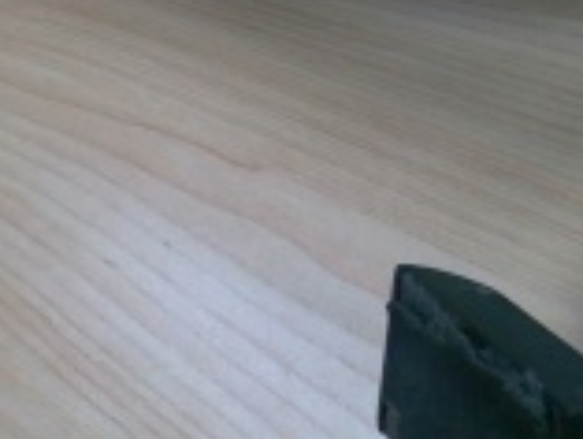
Looking at the spot at pixel (436, 9) and the spot at pixel (172, 370), what sits nearer the lens is the spot at pixel (172, 370).
In this image, the depth of the spot at pixel (194, 124) is roughly 25 centimetres.
As the crow flies, the spot at pixel (172, 370) to the spot at pixel (194, 124) is 8 centimetres.
The distance from the camera to the spot at pixel (79, 46) comes out to 28 centimetres.
The depth at the spot at pixel (518, 98) is 24 centimetres.
The camera is separated from the spot at pixel (380, 336) by 21 centimetres.
Relative to the camera, the spot at pixel (131, 366) sits at a depth of 21 centimetres.
